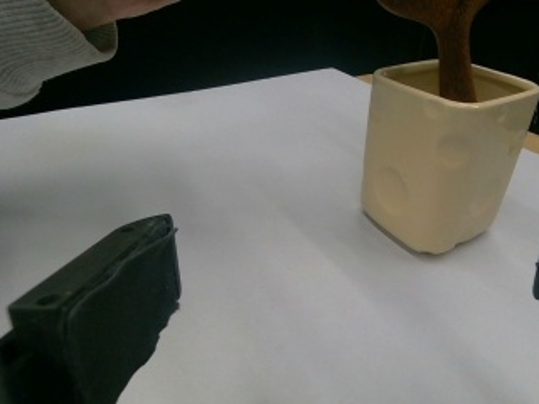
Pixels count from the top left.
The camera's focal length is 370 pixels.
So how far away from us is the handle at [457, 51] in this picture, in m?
The handle at [457, 51] sits about 0.221 metres away.

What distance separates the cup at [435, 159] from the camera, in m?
That's 0.207 metres.

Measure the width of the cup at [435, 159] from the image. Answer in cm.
Something like 9.9 centimetres.

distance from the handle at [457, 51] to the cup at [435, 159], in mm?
My estimate is 70 millimetres.

